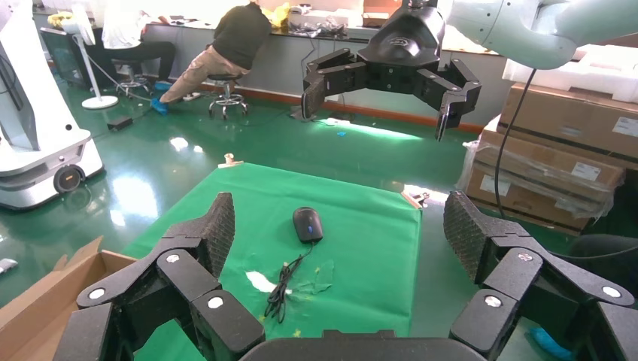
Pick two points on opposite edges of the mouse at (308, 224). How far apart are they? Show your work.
Actual size ~ 5.7 cm
Opposite edges: (295, 228), (321, 221)
Apparent size = sqrt((321 - 295)**2 + (228 - 221)**2) = 27 px
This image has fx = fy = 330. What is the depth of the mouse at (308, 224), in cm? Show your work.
Depth = focal length * actual size / apparent size = 330 * 5.7 / 27 = 69.7 cm
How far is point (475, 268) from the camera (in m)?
0.12
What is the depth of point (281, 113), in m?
3.23
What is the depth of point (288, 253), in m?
0.67
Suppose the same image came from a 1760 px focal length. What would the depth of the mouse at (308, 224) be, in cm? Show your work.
Depth = focal length * actual size / apparent size = 1760 * 5.7 / 27 = 371.6 cm
